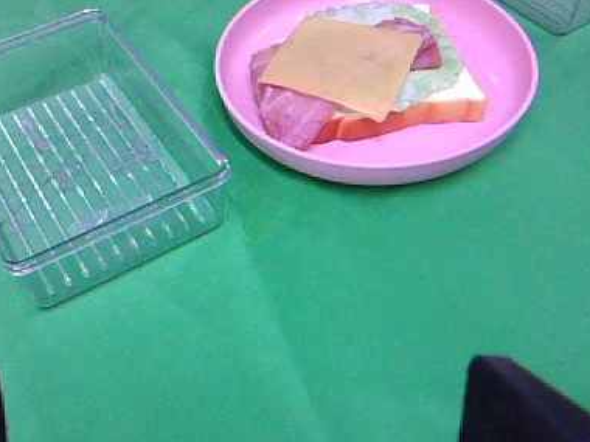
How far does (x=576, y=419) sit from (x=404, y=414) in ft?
0.965

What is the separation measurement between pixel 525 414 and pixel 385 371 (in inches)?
11.96

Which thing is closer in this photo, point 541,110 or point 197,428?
point 197,428

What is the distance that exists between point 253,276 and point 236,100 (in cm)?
13.5

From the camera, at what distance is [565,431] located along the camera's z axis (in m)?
0.096

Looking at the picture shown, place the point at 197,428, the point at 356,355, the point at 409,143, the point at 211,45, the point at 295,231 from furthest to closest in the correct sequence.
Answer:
the point at 211,45 > the point at 409,143 > the point at 295,231 > the point at 356,355 > the point at 197,428

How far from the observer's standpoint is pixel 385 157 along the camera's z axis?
0.494 metres

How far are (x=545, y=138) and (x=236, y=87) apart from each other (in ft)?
0.667

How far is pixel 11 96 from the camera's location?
0.523 metres

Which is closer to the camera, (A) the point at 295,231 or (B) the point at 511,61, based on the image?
(A) the point at 295,231

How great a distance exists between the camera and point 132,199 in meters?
0.473

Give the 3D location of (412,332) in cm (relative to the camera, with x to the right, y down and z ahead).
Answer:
(6.2, 5.9, 41.5)

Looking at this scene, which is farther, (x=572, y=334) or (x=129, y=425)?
(x=572, y=334)

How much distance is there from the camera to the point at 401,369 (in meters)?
0.401

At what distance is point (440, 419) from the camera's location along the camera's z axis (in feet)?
1.260

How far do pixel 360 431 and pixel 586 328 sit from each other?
135mm

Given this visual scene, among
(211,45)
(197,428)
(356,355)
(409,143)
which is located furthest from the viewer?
(211,45)

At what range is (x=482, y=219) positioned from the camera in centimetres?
46.6

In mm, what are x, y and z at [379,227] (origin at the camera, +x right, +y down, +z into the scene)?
(50, 4, 461)

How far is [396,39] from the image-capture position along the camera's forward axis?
0.526 meters

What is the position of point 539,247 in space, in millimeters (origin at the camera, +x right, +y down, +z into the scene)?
(139, 15, 453)

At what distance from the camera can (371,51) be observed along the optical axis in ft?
1.702

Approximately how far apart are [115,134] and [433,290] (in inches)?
9.22
